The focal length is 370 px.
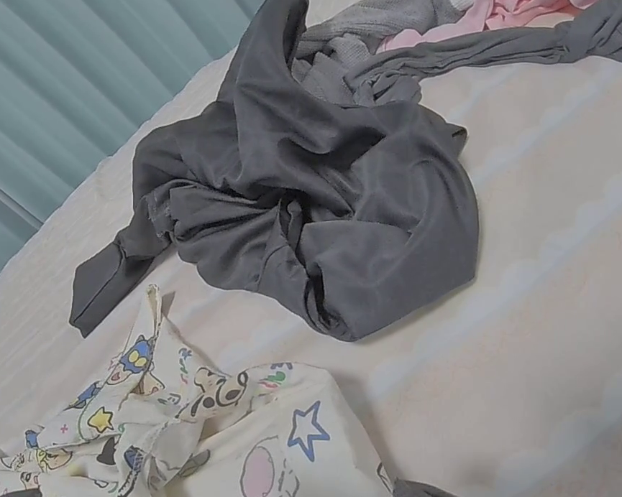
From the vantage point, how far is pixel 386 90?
35.9 cm

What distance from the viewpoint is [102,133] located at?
1.267 metres

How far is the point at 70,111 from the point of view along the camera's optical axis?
1.176 meters

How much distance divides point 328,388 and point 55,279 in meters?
0.648

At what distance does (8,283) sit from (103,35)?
3.072 feet

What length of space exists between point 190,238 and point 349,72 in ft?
0.740

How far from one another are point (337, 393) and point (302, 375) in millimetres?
21

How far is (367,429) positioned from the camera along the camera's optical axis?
6.98 inches

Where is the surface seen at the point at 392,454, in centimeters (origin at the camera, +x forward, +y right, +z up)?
(16.4, 4.3, -9.5)

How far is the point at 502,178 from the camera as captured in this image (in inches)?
9.64

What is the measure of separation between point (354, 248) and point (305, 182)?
0.060 meters

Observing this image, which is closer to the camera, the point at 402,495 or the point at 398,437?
the point at 402,495

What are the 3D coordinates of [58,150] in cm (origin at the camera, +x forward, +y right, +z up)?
(121.0, -93.8, 41.6)

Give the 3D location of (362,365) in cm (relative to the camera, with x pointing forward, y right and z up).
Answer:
(20.2, 3.0, -6.3)

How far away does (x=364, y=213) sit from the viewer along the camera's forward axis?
24.5 centimetres

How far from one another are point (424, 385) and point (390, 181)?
0.401 ft

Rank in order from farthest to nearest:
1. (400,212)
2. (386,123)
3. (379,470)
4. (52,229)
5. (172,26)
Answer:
(172,26), (52,229), (386,123), (400,212), (379,470)

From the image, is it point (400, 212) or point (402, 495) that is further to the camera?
point (400, 212)

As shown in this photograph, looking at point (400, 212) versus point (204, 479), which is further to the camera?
point (400, 212)

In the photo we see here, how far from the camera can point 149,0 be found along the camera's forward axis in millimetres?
1143

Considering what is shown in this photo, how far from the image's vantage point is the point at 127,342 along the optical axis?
0.309m

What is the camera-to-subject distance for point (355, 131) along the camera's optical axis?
257 millimetres

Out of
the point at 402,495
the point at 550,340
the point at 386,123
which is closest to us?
the point at 402,495
